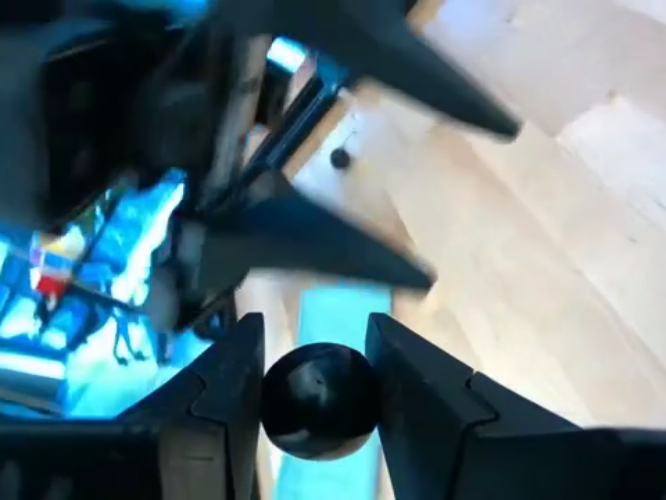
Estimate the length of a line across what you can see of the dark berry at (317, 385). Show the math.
Actual size ≈ 2.3 cm
Edges: (313, 343), (325, 459)
Size in the image = √((325 − 313)² + (459 − 343)²) = 117 px
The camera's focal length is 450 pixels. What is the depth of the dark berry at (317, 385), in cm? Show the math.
Distance = focal length × actual size ÷ size in the image = 450 × 2.3 ÷ 117 = 8.8 cm
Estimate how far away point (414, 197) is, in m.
0.454
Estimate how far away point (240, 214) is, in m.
0.175
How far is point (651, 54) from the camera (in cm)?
31.3
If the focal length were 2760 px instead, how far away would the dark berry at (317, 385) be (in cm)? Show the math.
Distance = focal length × actual size ÷ size in the image = 2760 × 2.3 ÷ 117 = 54.3 cm
